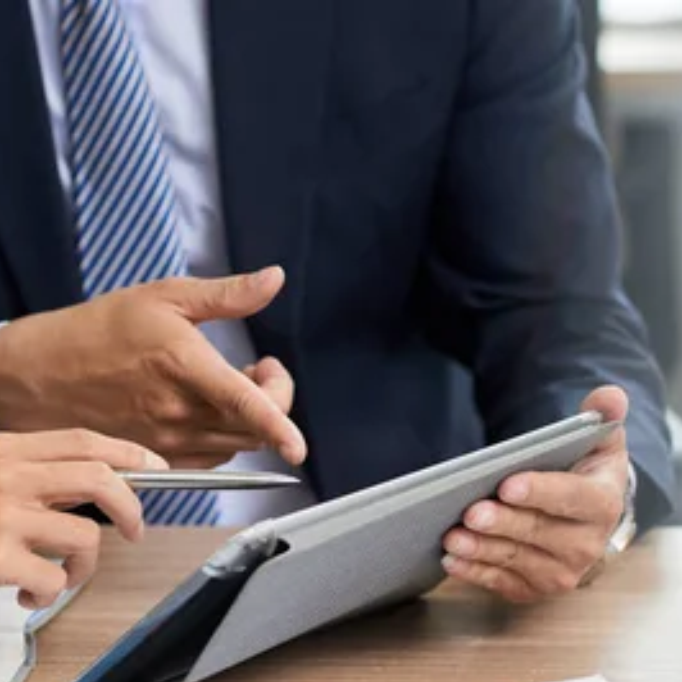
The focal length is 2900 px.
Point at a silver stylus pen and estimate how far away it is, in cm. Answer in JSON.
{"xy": [203, 480], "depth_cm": 138.9}
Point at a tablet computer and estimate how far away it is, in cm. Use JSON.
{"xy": [311, 573], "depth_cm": 132.1}
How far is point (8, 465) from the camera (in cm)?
134.7
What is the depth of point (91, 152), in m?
1.765
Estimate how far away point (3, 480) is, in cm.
134.1
